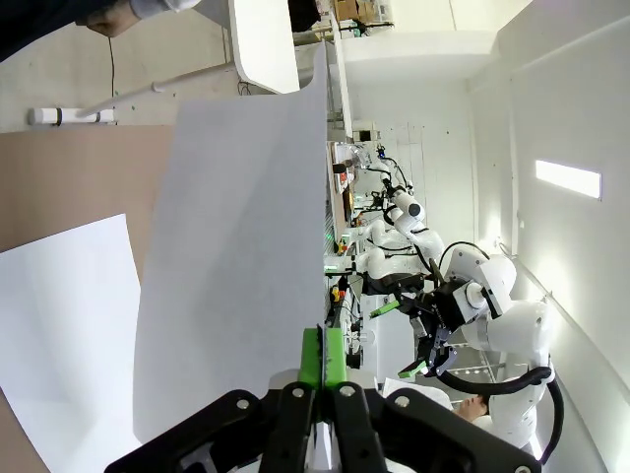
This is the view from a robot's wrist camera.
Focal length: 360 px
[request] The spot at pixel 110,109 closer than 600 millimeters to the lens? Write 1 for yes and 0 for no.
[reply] 0
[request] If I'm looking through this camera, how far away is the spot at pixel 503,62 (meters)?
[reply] 3.219 meters
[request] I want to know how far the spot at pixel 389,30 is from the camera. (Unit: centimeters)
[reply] 344.9 centimeters
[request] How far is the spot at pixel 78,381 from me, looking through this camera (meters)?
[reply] 0.263 meters
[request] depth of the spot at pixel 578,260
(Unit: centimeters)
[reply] 222.2 centimeters
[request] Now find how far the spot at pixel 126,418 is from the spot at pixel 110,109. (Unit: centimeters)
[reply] 147.3 centimeters
